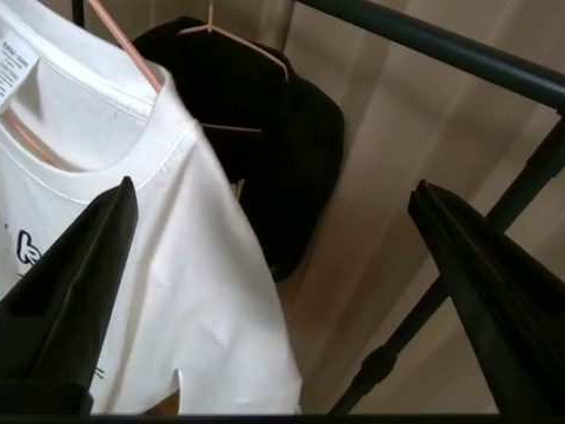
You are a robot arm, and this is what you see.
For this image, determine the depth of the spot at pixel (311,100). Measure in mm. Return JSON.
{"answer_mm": 662}
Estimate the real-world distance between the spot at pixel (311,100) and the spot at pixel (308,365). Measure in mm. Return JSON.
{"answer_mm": 769}
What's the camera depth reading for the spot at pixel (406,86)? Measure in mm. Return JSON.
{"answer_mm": 582}
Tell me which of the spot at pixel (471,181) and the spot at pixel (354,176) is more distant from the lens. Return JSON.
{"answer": "spot at pixel (354,176)"}
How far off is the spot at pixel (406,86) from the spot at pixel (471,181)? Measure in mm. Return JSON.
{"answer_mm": 168}
